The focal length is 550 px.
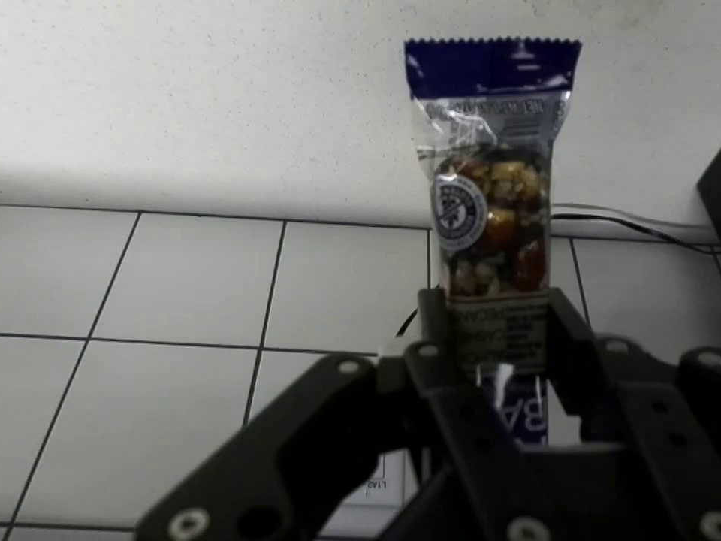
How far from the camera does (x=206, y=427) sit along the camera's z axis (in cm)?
60.5

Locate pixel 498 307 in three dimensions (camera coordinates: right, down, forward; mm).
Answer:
(38, 10, 149)

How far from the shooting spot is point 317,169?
0.699m

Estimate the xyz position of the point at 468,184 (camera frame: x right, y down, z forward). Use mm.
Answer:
(28, -22, 141)

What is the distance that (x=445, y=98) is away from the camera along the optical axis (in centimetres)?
13.7

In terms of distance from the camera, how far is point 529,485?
0.076 metres

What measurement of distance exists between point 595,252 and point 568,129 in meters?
0.216

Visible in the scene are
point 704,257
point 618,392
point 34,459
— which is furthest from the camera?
point 704,257

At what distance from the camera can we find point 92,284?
716mm

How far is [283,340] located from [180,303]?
0.466 feet

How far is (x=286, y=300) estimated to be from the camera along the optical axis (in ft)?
2.303

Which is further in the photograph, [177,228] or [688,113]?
[177,228]

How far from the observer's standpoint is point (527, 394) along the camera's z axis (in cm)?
15.3

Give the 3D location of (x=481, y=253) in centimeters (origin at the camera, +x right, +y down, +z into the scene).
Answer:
(3.2, -0.5, 14.6)

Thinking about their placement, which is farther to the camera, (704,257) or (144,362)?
(704,257)

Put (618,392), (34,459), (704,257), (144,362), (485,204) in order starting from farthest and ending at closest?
(704,257)
(144,362)
(34,459)
(485,204)
(618,392)

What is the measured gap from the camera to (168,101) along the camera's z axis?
2.062 ft

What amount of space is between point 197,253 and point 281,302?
0.141m

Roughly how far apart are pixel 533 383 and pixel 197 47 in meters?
0.537

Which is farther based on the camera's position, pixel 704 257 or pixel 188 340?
pixel 704 257

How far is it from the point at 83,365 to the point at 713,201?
30.02 inches

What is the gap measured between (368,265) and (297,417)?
2.087 ft

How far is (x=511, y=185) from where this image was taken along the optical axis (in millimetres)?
141
